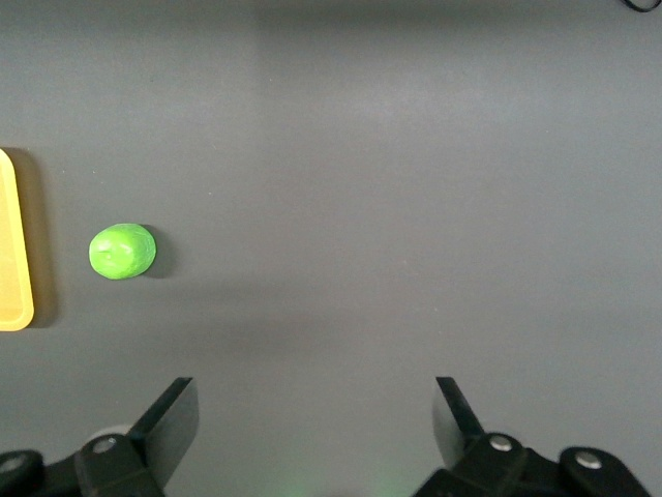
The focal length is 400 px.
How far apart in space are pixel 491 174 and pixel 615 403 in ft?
1.368

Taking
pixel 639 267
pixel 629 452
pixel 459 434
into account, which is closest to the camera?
pixel 459 434

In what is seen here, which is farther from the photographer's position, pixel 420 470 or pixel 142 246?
pixel 420 470

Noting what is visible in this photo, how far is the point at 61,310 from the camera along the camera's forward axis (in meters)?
0.599

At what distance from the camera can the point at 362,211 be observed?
1.856ft

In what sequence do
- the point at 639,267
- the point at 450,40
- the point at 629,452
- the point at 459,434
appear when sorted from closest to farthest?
the point at 459,434
the point at 450,40
the point at 639,267
the point at 629,452

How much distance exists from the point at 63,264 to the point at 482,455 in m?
0.652

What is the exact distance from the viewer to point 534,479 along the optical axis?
0.097 meters

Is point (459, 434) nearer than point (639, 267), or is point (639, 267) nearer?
point (459, 434)

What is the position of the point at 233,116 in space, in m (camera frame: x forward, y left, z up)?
(0.541, 0.136, 0.181)

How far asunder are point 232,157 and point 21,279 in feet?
1.132

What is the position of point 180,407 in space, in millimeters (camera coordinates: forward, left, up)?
(135, 52, -53)

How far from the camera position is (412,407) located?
0.627m

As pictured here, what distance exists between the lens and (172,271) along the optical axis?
586 millimetres

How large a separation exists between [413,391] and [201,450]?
0.356m

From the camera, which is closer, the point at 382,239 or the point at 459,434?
the point at 459,434

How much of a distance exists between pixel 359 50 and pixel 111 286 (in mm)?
487

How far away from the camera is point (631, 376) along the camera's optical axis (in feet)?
2.010

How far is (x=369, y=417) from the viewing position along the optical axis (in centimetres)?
63.1

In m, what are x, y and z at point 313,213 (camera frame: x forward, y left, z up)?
(0.567, 0.028, 0.051)

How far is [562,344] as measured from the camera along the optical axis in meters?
0.603

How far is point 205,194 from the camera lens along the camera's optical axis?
1.846ft

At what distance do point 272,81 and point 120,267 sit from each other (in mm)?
316
